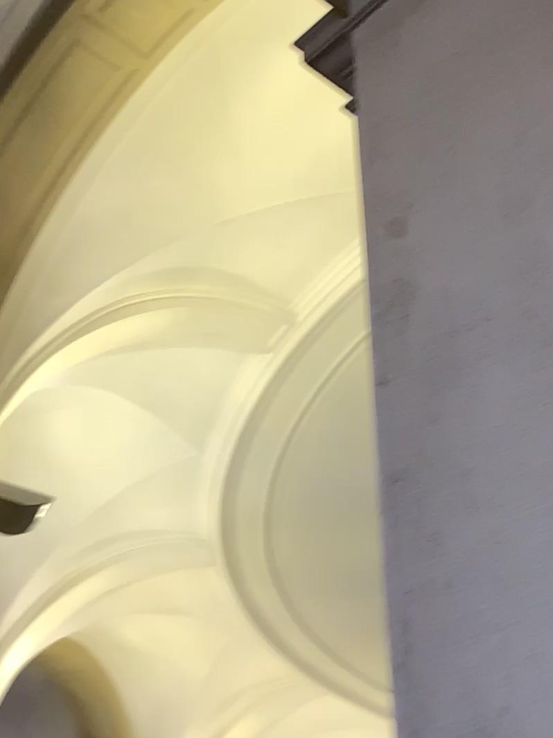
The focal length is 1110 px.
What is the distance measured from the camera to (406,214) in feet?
6.83

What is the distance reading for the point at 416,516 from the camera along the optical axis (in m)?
1.75

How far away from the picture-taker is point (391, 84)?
2.34m

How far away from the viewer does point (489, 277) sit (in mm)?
1826

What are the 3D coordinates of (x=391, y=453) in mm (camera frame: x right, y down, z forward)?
(188, 138, 1845)

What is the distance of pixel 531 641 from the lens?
4.86 feet

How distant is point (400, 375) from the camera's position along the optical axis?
1.91 meters

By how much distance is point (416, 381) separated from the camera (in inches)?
73.9

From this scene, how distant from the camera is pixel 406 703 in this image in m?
1.61

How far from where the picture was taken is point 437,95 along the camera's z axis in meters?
2.17
